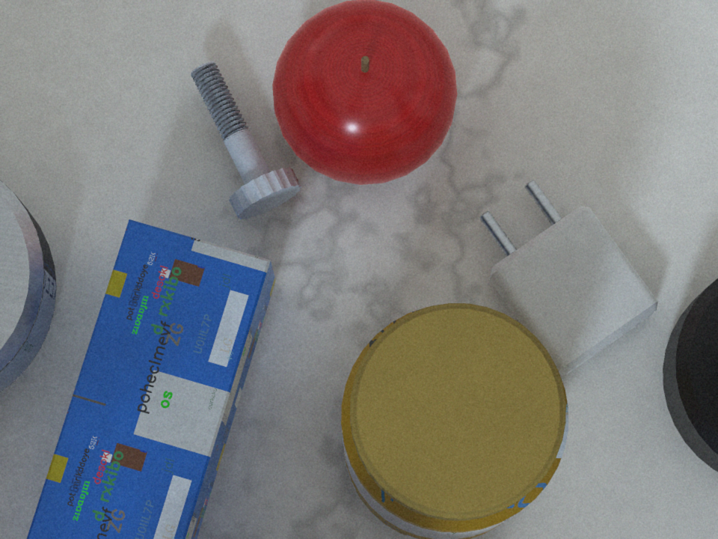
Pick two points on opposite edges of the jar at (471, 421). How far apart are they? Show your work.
True span ~ 6.6 cm
Opposite edges: (341, 421), (568, 421)
Apparent span = 568 - 341 = 227 px
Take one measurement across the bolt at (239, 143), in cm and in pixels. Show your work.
True span ~ 5.4 cm
Opposite edges: (201, 65), (272, 208)
Apparent span = sqrt((272 - 201)**2 + (208 - 65)**2) = 160 px
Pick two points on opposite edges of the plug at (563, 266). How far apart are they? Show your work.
True span ~ 4.1 cm
Opposite edges: (508, 307), (608, 234)
Apparent span = sqrt((608 - 508)**2 + (307 - 234)**2) = 124 px
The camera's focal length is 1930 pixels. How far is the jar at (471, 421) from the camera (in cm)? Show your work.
Distance = focal length * true span / apparent span = 1930 * 6.6 / 227 = 56.1 cm
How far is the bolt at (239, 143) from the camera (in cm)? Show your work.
Distance = focal length * true span / apparent span = 1930 * 5.4 / 160 = 65.1 cm
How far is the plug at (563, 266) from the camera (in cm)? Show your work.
Distance = focal length * true span / apparent span = 1930 * 4.1 / 124 = 63.8 cm
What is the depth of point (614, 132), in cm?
67.1
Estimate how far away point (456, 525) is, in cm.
55.3
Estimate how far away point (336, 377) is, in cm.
65.6
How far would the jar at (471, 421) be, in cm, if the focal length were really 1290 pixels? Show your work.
Distance = focal length * true span / apparent span = 1290 * 6.6 / 227 = 37.5 cm
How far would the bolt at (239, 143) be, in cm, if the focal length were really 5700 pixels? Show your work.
Distance = focal length * true span / apparent span = 5700 * 5.4 / 160 = 192.4 cm
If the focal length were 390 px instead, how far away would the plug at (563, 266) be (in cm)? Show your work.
Distance = focal length * true span / apparent span = 390 * 4.1 / 124 = 12.9 cm
